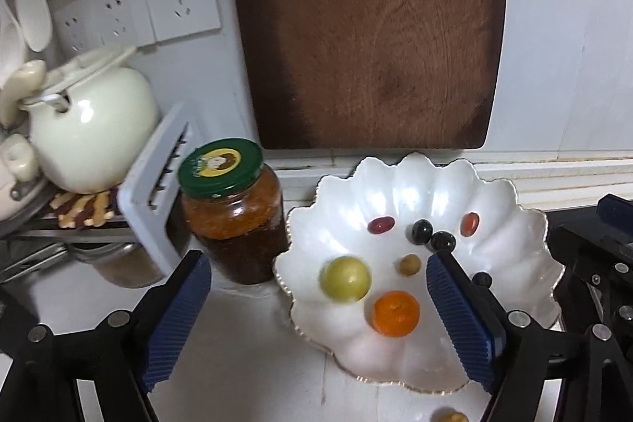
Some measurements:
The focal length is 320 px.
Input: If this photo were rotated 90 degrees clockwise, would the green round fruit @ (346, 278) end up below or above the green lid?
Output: below
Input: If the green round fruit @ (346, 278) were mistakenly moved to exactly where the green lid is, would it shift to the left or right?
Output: left
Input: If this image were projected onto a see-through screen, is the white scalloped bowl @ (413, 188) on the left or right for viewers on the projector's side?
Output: right
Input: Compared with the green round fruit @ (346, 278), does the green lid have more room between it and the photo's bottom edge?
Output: yes
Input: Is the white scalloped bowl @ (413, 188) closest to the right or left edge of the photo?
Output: right
